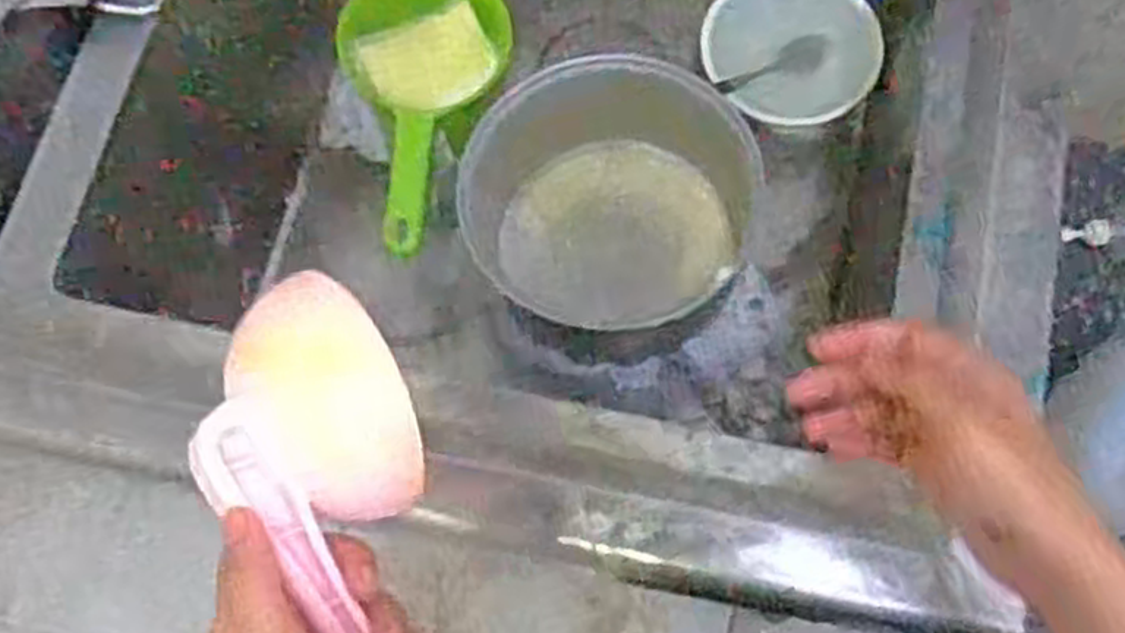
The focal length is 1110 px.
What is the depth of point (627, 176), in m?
0.84
